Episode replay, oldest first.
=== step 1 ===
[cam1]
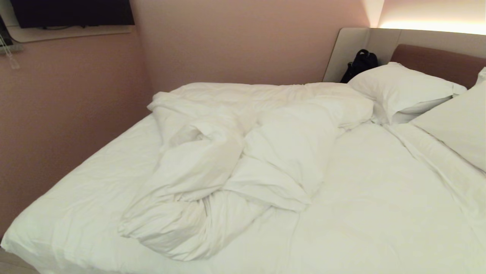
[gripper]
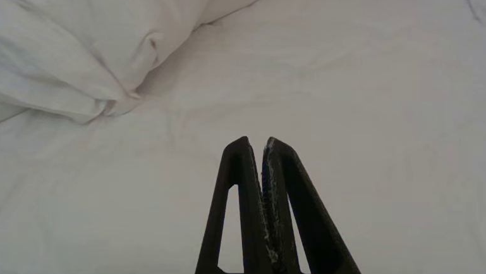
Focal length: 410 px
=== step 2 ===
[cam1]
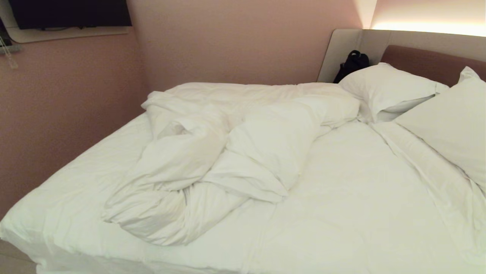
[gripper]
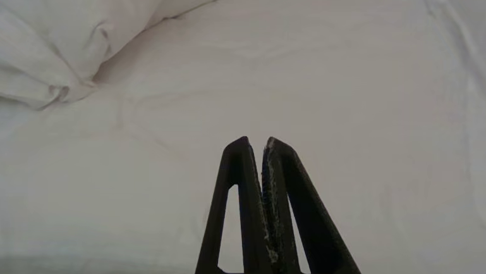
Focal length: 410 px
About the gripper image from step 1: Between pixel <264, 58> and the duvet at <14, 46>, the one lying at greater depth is pixel <264, 58>.
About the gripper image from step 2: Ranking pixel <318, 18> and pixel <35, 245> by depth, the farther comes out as pixel <318, 18>.
